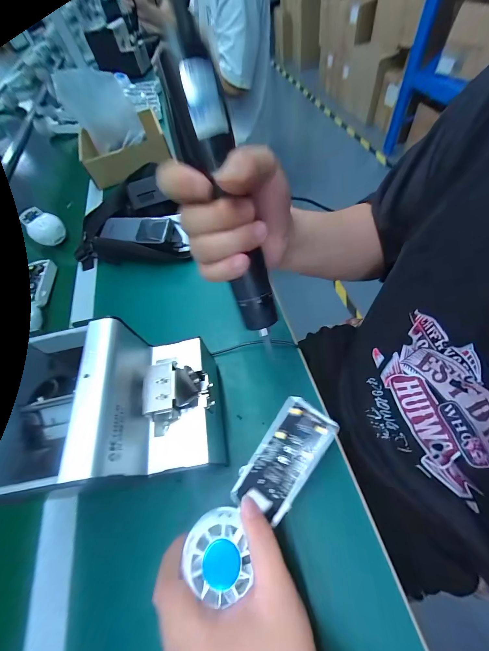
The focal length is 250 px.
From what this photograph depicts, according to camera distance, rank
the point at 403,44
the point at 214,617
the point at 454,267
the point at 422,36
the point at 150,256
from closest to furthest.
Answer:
the point at 214,617
the point at 454,267
the point at 150,256
the point at 422,36
the point at 403,44

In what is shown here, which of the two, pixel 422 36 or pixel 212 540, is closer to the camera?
pixel 212 540

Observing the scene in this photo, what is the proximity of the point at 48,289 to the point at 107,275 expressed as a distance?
10.9 centimetres

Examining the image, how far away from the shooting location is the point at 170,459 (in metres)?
0.211

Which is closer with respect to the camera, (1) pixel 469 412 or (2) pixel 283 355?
(1) pixel 469 412

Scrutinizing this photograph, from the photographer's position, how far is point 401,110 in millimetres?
1454

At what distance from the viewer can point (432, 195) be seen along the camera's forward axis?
22.9cm

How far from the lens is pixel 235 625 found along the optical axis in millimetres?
161

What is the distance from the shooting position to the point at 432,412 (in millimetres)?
267

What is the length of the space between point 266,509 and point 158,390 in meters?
0.140

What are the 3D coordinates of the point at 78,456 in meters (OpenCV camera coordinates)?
(-0.109, 0.086, 0.161)

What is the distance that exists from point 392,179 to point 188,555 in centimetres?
42.1

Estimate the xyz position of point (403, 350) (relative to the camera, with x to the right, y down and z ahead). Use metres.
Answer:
(0.188, 0.029, 0.291)

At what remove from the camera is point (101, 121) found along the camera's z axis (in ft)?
2.097

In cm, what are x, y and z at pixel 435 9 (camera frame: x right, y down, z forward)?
(81.8, -135.6, 105.3)

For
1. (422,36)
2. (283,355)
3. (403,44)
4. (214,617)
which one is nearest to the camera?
(214,617)

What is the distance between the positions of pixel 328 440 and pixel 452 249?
20.2 cm

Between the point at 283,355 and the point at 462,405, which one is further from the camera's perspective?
the point at 283,355

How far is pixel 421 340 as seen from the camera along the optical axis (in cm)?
26.3

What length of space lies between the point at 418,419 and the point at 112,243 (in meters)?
0.513

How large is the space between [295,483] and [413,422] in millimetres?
168

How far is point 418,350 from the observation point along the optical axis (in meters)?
0.273

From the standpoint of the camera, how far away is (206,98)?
15.6 centimetres
